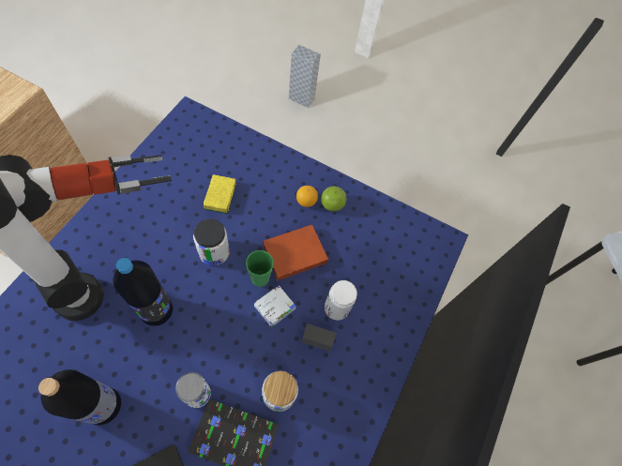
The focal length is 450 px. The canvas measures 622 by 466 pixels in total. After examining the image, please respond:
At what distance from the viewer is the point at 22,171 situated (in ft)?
2.902

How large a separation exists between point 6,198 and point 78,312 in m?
0.499

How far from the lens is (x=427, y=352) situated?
67.97 inches

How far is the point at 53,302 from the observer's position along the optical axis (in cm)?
102.9

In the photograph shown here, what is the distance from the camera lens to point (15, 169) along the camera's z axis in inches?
34.53

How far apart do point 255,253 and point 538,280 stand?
26.67 inches

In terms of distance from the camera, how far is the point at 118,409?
106.3 cm

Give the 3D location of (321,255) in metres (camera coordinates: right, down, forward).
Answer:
(0.028, 0.064, 1.281)

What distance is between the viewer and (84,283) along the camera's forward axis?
105.6 cm

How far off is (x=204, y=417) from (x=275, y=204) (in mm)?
633

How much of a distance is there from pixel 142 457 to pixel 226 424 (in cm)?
20.8

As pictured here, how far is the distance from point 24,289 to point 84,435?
430 mm

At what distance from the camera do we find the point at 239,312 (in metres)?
1.211

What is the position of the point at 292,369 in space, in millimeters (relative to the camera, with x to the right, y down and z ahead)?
(-49, 354, 1155)

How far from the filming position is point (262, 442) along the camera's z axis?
1.045 m

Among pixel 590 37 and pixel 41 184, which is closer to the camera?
pixel 41 184

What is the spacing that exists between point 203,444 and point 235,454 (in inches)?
3.13

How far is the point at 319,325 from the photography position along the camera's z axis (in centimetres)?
121.5

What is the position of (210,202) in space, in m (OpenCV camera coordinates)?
(-0.299, -0.092, 1.327)
